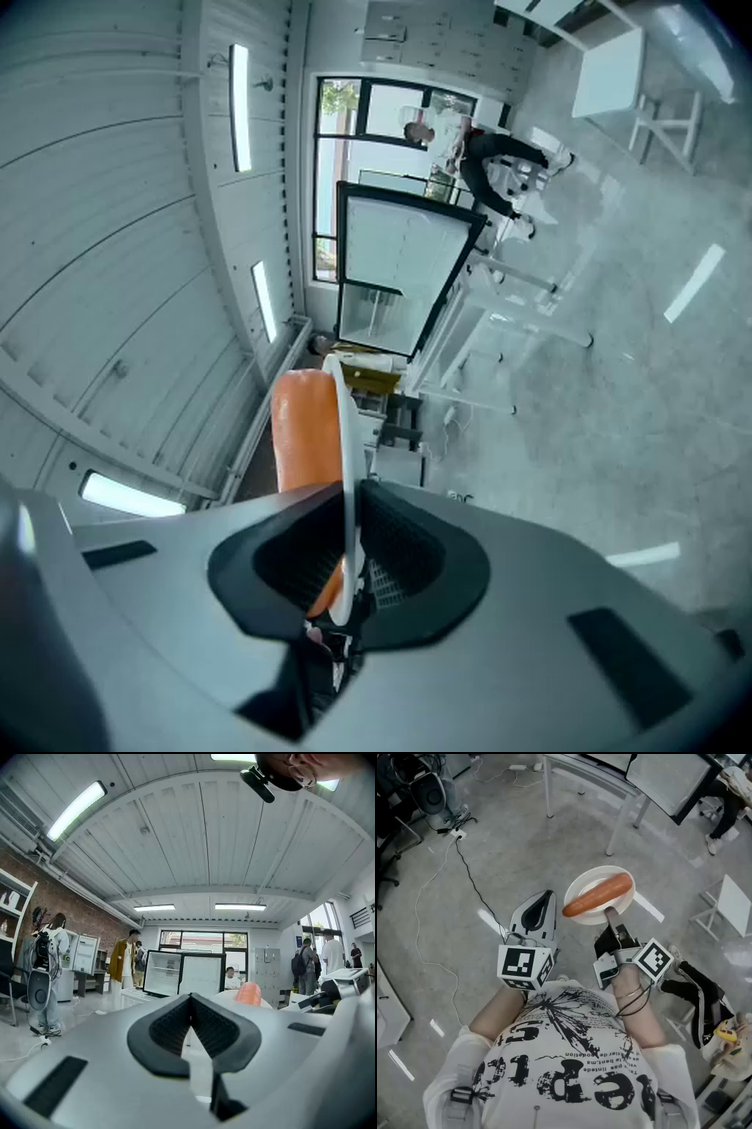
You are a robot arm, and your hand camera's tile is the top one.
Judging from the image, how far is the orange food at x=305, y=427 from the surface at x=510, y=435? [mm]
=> around 1670 mm
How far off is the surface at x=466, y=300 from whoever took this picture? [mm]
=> around 853 mm
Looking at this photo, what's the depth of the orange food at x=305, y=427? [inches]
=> around 4.7 in
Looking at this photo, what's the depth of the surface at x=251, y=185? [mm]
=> around 1927 mm
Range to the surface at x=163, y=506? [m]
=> around 1.327 m
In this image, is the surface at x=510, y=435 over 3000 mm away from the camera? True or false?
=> false
